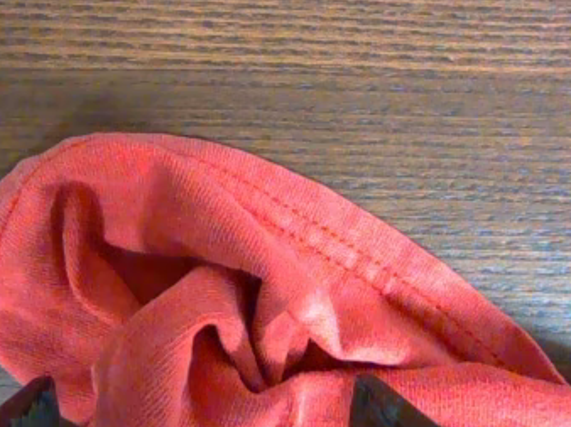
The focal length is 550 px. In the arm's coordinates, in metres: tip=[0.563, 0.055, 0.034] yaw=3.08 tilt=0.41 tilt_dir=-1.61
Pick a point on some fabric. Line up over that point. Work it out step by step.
Fabric: at (164, 275)
Spot straight below the gripper: (206, 370)
Gap right in the image ≈ -0.010 m
Gap up in the image ≈ 0.017 m
Image right, in the arm's axes = (cos(yaw), sin(yaw)) = (cos(3.08), sin(3.08)) = (-0.998, 0.062)
Image up, in the arm's axes = (-sin(yaw), cos(yaw)) = (-0.062, -0.998)
Move = gap right × image right + gap up × image up = -0.010 × (-0.998, 0.062) + 0.017 × (-0.062, -0.998) = (0.009, -0.018) m
New position = tip + move = (0.563, 0.055) + (0.009, -0.018) = (0.572, 0.037) m
Length of the move = √(0.009² + (-0.018)²) = 0.02012 m
Already lined up (within 0.02 m)? 0.02012 ≥ 0.02, so no
